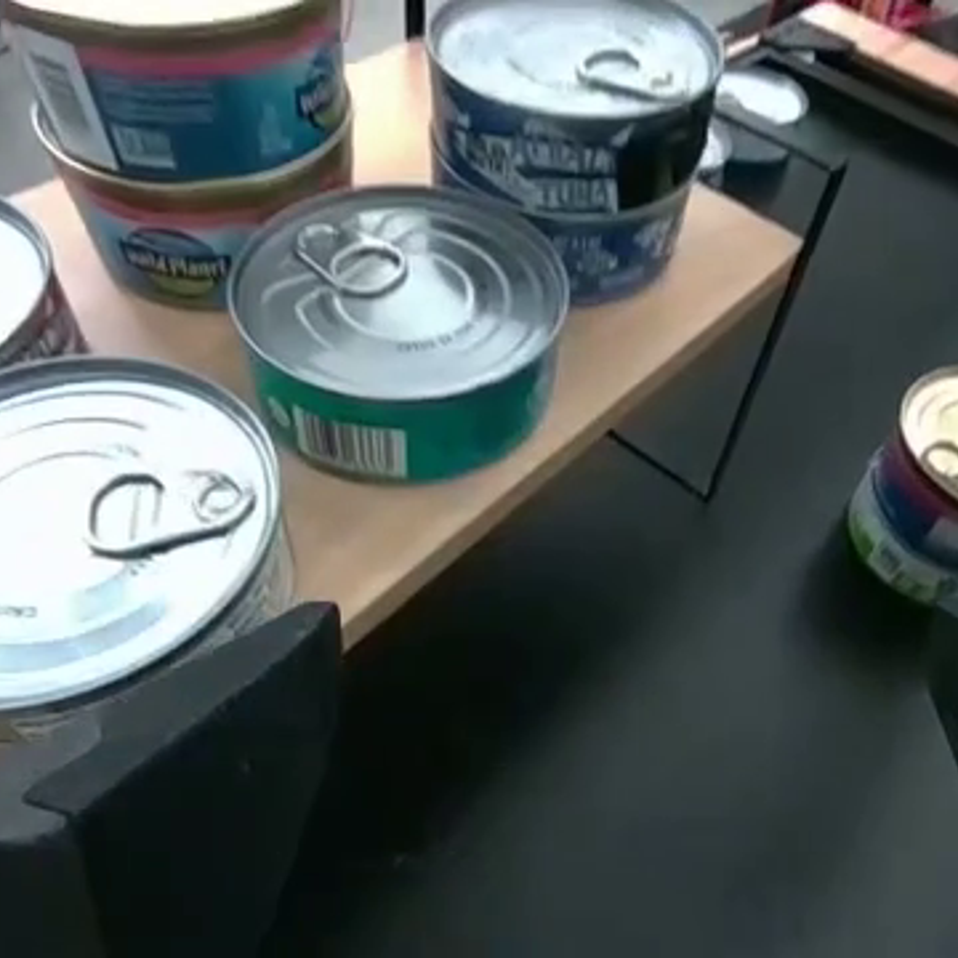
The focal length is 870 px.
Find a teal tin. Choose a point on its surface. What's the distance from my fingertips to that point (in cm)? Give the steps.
Where the fingertips would meet: at (641, 637), depth ≈ 11.0 cm
Teal tin: at (397, 283), depth ≈ 22.5 cm
Forward = object depth - fingertip depth = 22.5 - 11.0 = 11.5 cm
Right of the fingertips ≈ -5.3 cm
Down from the fingertips ≈ -7.2 cm
Straight-line distance = √(forward² + right² + down²) = √(11.5² + (-5.3)² + (-7.2)²) = 14.6 cm
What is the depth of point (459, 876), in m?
0.30
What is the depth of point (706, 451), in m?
0.44
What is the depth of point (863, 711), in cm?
35.6
